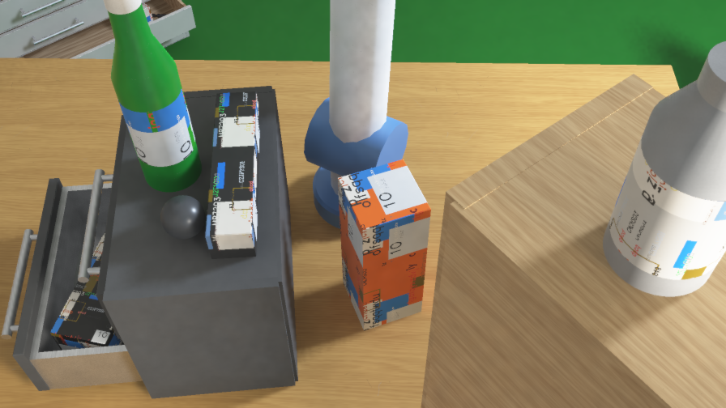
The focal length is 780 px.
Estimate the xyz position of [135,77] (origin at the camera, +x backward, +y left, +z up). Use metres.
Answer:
(-0.693, 0.202, 0.112)

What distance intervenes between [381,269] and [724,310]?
0.50 meters

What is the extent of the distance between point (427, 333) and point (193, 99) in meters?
0.39

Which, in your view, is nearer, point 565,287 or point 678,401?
point 678,401

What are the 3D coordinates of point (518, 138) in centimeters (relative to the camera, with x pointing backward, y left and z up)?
(-114.0, -22.8, 9.6)

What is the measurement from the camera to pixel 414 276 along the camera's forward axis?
888 mm

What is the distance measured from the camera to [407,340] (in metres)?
0.93

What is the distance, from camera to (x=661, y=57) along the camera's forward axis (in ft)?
8.38

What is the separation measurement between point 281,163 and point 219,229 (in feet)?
0.68

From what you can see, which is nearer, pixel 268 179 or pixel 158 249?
pixel 158 249

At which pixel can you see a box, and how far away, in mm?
(234, 177), 769 mm

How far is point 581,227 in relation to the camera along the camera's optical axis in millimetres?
407

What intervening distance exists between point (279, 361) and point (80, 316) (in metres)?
0.23

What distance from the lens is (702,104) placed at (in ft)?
1.02

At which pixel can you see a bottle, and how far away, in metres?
[151,100], 0.710 metres

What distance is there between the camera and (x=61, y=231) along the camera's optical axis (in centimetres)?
94.3

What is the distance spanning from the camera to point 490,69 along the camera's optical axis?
1.24 metres

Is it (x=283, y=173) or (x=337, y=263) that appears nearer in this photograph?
(x=283, y=173)

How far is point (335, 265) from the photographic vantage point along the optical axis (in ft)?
3.29
